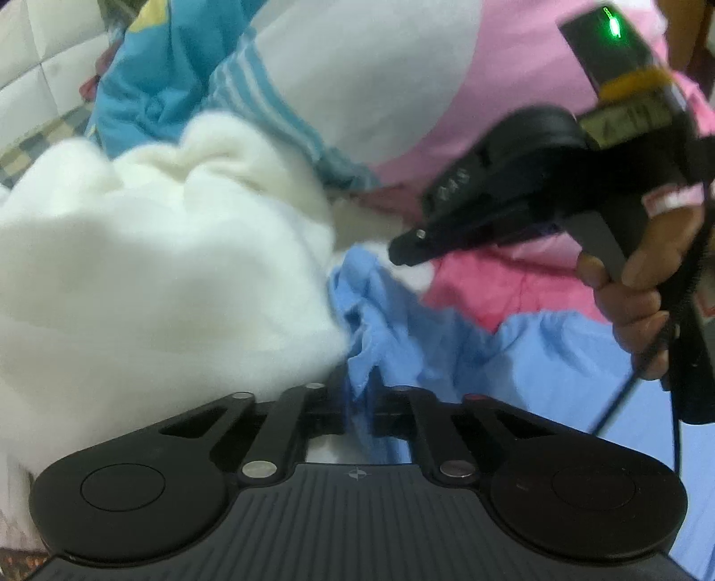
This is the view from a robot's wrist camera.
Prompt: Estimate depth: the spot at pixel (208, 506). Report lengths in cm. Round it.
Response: 5

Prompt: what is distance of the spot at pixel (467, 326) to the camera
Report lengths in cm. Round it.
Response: 27

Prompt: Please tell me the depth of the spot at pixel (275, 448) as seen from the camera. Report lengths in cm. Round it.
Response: 7

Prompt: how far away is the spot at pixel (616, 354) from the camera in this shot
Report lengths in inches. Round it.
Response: 11

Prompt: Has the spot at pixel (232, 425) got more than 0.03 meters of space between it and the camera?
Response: yes

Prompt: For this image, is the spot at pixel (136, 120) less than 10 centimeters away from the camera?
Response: no

